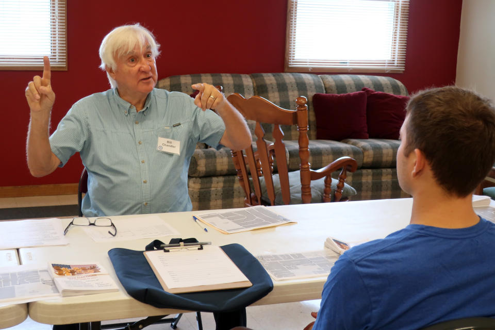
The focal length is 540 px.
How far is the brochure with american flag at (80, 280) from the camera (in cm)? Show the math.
Edges: (53, 280), (114, 280)
True size ~ 13.4 cm
Size in the image = 114 - 53 = 61 px
Distance = focal length * true size / size in the image = 540 * 13.4 / 61 = 118.6 cm
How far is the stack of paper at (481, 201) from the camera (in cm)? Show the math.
Edges: (472, 199), (492, 200)
True size ~ 7.4 cm
Size in the image = sqrt((492 - 472)**2 + (200 - 199)**2) = 20 px
Distance = focal length * true size / size in the image = 540 * 7.4 / 20 = 199.8 cm
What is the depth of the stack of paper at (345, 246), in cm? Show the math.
Edges: (326, 238), (359, 244)
True size ~ 9.2 cm
Size in the image = sqrt((359 - 326)**2 + (244 - 238)**2) = 34 px
Distance = focal length * true size / size in the image = 540 * 9.2 / 34 = 146.1 cm
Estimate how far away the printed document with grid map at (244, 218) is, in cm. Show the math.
Edges: (195, 215), (295, 222)
True size ~ 31.9 cm
Size in the image = sqrt((295 - 195)**2 + (222 - 215)**2) = 100 px
Distance = focal length * true size / size in the image = 540 * 31.9 / 100 = 172.3 cm
